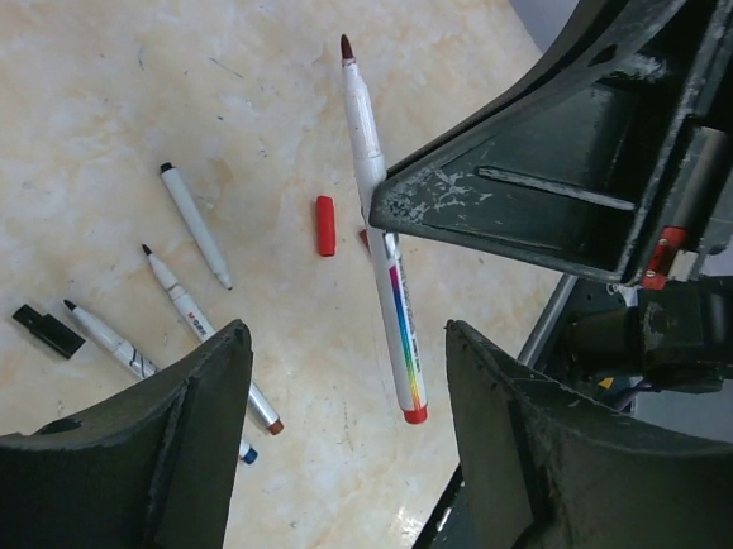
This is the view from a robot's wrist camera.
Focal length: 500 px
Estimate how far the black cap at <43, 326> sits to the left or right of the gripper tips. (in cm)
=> Roughly 14.9 cm to the left for the black cap at <43, 326>.
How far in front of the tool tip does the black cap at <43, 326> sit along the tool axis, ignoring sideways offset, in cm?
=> 5.0 cm along the approach axis.
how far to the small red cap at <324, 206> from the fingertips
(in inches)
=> Looks like 8.2 in.
